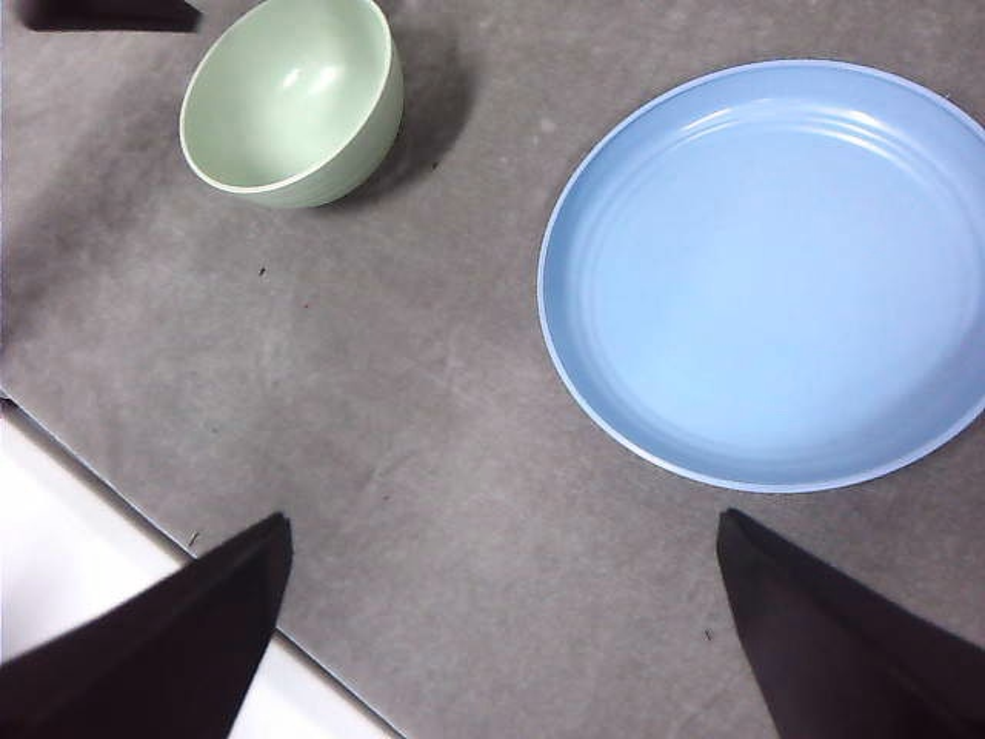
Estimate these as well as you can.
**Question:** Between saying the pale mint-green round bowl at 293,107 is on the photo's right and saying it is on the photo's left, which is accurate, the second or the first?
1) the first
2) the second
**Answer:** 2)

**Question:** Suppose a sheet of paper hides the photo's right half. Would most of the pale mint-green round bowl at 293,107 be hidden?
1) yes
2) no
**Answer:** 2)

